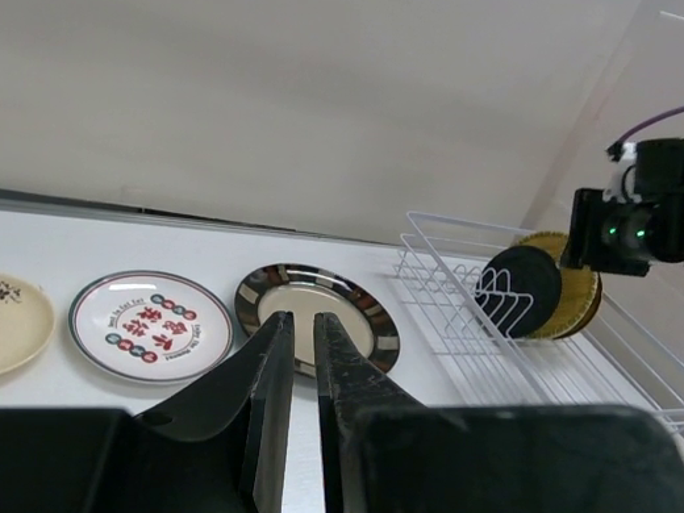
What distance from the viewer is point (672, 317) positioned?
85.5cm

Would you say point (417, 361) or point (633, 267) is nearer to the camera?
point (633, 267)

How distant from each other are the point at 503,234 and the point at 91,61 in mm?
844

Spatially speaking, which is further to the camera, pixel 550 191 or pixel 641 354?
pixel 550 191

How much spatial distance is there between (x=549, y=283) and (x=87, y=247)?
643mm

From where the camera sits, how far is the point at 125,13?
0.614 m

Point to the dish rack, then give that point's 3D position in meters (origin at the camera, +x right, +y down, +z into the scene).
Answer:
(555, 361), at (0.342, 0.168, 0.832)

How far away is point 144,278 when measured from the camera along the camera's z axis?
618 millimetres

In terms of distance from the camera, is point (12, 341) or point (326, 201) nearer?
point (12, 341)

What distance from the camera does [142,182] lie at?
74.8 cm

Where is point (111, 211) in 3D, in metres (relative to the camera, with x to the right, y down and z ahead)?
(-0.335, -0.066, 0.732)

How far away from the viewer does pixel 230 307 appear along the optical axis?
0.649m

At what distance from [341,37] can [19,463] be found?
773mm

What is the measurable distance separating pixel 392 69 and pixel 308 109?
0.144 meters

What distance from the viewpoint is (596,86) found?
966 millimetres

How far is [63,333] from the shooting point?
52.1 cm

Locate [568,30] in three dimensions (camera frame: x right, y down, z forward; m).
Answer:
(0.378, -0.376, 0.871)

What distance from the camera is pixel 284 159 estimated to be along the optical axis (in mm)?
814
